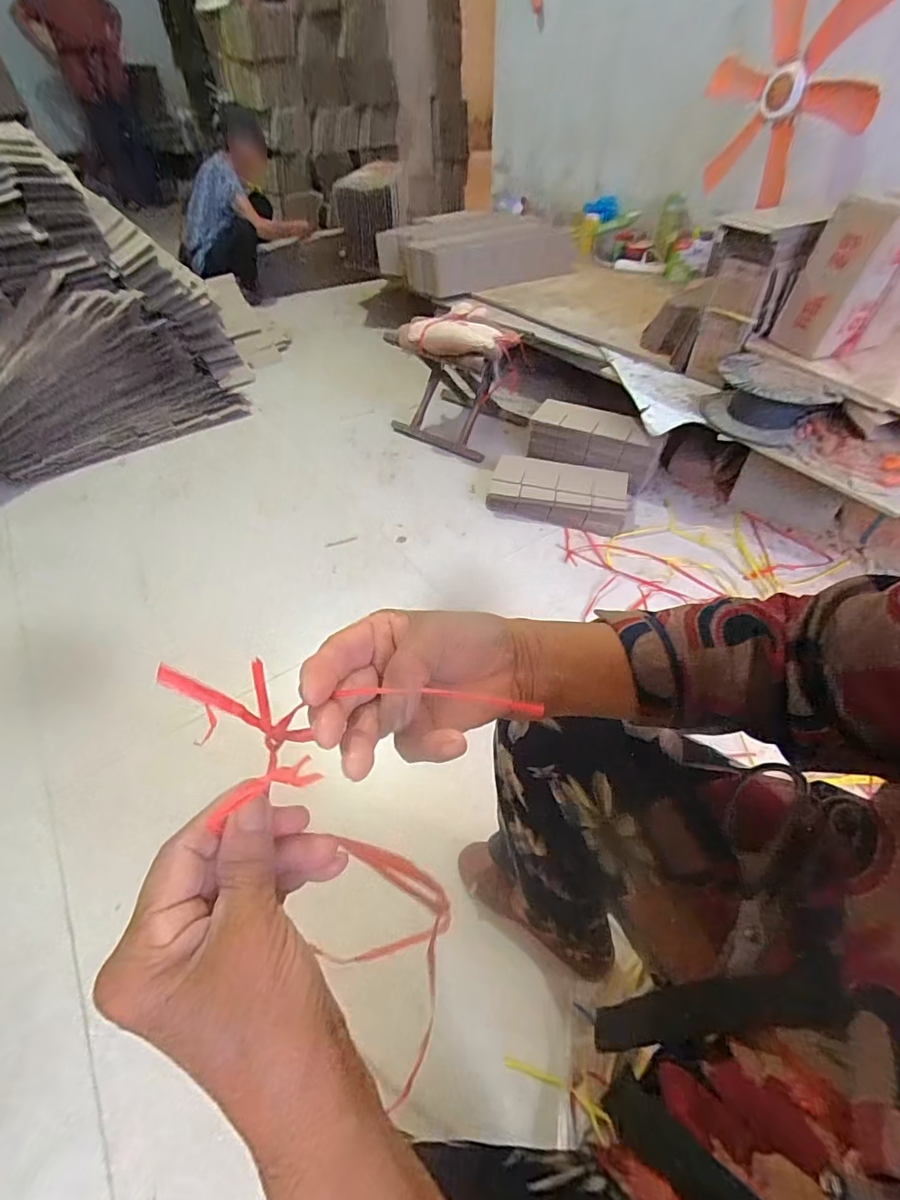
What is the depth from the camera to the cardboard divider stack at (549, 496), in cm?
129.4
